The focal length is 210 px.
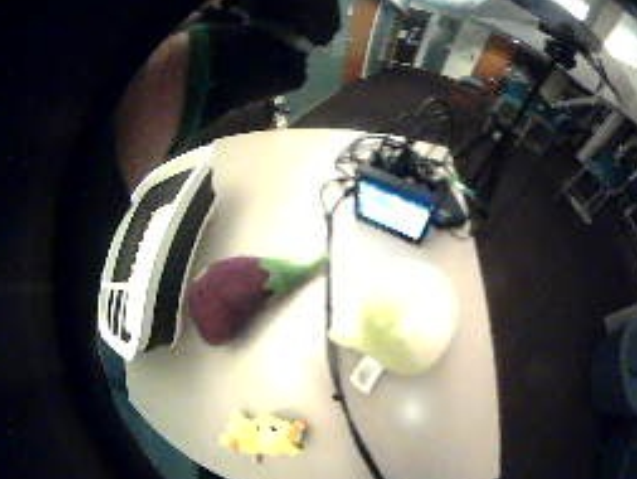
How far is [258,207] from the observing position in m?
0.41

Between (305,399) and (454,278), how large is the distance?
29.1cm

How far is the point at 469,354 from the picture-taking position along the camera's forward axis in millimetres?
207

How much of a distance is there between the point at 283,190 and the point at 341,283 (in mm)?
230

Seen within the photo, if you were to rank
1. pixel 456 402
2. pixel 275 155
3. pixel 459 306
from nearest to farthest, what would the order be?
pixel 456 402, pixel 459 306, pixel 275 155

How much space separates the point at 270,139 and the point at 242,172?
0.452 ft

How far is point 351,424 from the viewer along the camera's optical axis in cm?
19.0

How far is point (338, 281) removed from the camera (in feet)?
0.99

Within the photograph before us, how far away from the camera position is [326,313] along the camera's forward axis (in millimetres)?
273

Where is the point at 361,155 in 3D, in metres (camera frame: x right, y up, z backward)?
(0.088, 0.199, -0.457)

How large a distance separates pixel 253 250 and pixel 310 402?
0.813ft

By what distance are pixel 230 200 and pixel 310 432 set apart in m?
0.44

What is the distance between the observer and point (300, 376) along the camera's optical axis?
23.9 centimetres

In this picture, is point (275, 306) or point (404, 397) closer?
point (404, 397)

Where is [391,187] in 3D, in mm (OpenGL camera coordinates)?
(95, 72, -264)

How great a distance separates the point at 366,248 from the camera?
32.4 cm

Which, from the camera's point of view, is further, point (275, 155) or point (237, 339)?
point (275, 155)

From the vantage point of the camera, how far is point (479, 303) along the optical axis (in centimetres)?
24.4

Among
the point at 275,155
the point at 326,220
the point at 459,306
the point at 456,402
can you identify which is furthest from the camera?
the point at 275,155

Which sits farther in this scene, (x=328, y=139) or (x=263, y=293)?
(x=328, y=139)

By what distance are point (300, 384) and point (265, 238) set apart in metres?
0.24

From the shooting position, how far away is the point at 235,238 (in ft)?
1.24

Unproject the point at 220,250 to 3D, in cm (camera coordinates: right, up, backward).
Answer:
(-18.7, -1.6, -36.9)
